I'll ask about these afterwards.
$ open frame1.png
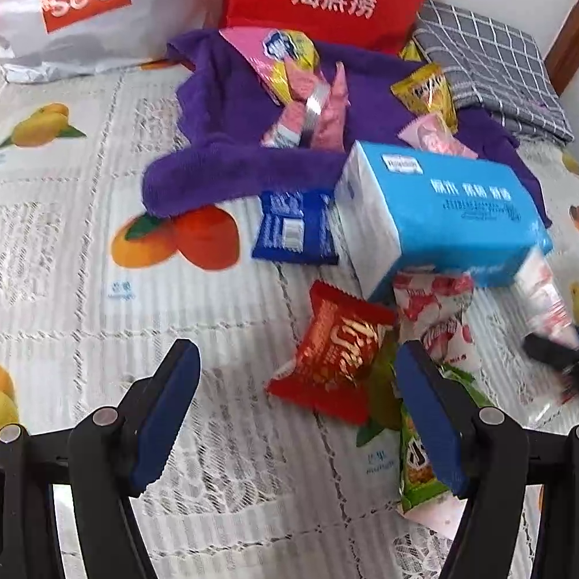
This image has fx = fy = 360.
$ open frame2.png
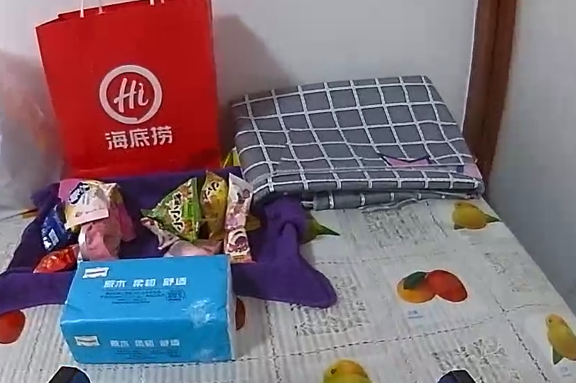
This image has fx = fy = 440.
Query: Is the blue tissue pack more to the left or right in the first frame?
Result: Right.
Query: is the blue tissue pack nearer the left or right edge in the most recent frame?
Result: Left.
